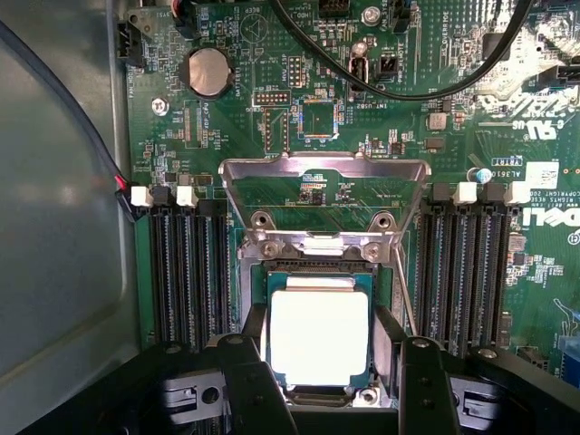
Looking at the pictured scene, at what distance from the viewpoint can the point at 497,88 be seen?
15.1 cm

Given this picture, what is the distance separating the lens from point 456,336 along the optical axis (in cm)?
16.4

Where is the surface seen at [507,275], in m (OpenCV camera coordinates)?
(0.100, 0.025, 0.162)

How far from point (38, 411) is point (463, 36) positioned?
8.57 inches

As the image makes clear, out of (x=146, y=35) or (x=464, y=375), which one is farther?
(x=146, y=35)

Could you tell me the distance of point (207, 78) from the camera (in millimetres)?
158

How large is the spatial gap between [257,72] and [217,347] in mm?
118

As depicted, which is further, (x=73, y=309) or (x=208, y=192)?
(x=208, y=192)

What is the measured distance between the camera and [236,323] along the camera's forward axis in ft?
0.577

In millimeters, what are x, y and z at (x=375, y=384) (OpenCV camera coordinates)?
(41, 78, 169)

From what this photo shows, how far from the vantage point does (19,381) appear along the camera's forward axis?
0.372ft

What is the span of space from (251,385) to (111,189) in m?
0.118

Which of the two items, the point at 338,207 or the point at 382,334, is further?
the point at 338,207

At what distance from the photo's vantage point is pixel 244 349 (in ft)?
0.342

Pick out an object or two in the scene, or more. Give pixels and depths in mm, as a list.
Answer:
- cpu (319, 337): 144 mm
- green motherboard (381, 109): 157 mm

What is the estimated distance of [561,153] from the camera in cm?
15.2

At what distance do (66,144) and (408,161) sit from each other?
0.402ft

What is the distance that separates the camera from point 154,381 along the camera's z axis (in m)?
0.090
